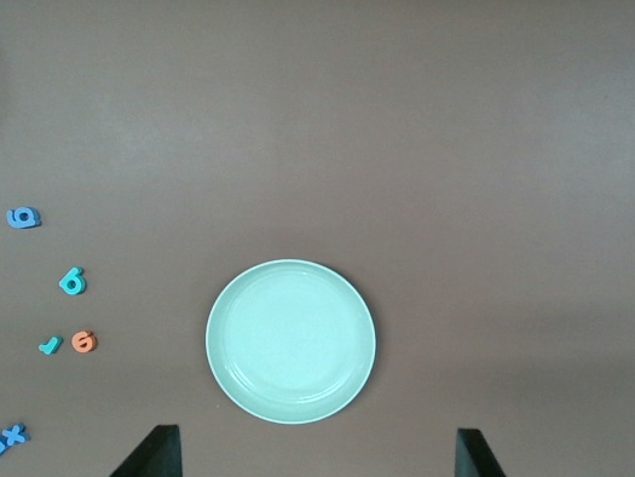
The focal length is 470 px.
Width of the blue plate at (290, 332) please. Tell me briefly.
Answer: To fit around the blue plate at (290, 332), the fingers should spread 7.9 inches.
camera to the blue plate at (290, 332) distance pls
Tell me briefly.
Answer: The blue plate at (290, 332) appears at a camera distance of 22.2 inches.
